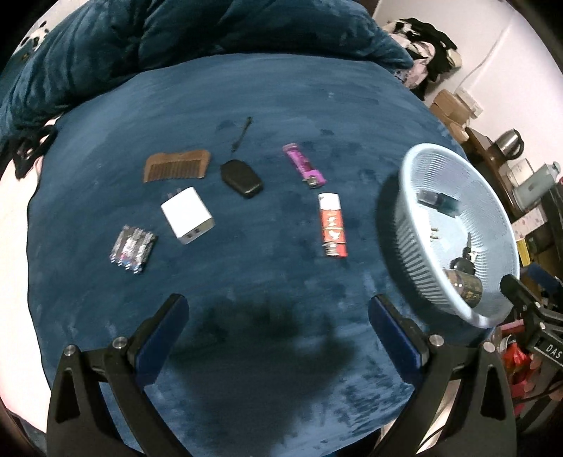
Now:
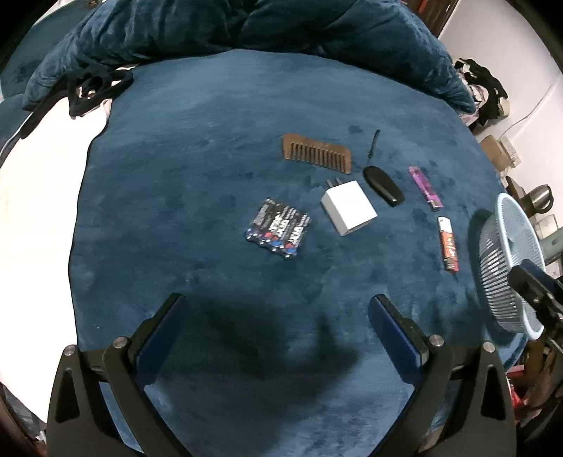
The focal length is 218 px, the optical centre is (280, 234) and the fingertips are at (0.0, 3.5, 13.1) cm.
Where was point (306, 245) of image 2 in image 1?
[152, 259]
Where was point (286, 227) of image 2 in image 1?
[134, 248]
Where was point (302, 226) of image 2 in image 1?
[145, 244]
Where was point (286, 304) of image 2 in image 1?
[131, 315]
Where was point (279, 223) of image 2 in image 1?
[129, 245]
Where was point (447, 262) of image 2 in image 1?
[326, 247]
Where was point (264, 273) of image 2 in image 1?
[119, 290]
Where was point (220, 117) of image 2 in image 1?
[107, 155]
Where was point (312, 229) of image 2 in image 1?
[158, 243]
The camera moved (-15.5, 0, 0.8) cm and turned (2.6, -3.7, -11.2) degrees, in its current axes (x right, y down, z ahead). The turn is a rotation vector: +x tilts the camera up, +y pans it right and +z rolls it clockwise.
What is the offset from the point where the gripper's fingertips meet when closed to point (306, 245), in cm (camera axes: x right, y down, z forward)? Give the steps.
Same point in image 1: (152, 259)
Lens distortion: too large to triangulate
Depth: about 20.8 cm
Right of the camera = (x - centre x) * depth / focal length = (306 - 280) * 20.8 / 218 = 2.5 cm
Down from the camera = (y - centre y) * depth / focal length = (245 - 234) * 20.8 / 218 = 1.0 cm
From the fingertips = (right, down, depth) - fingertips = (2.5, 1.0, 20.8) - (0.0, 3.5, 13.1) = (2.5, -2.5, 7.7) cm
Would the fingertips close on that exact spot? no
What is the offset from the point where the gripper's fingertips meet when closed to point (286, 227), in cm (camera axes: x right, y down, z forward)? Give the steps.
Same point in image 1: (134, 248)
Lens distortion: too large to triangulate
Depth: about 20.5 cm
Right of the camera = (x - centre x) * depth / focal length = (286 - 280) * 20.5 / 218 = 0.6 cm
Down from the camera = (y - centre y) * depth / focal length = (227 - 234) * 20.5 / 218 = -0.7 cm
From the fingertips = (right, down, depth) - fingertips = (0.6, -0.7, 20.5) - (0.0, 3.5, 13.1) = (0.6, -4.2, 7.4) cm
Would the fingertips close on that exact spot? no
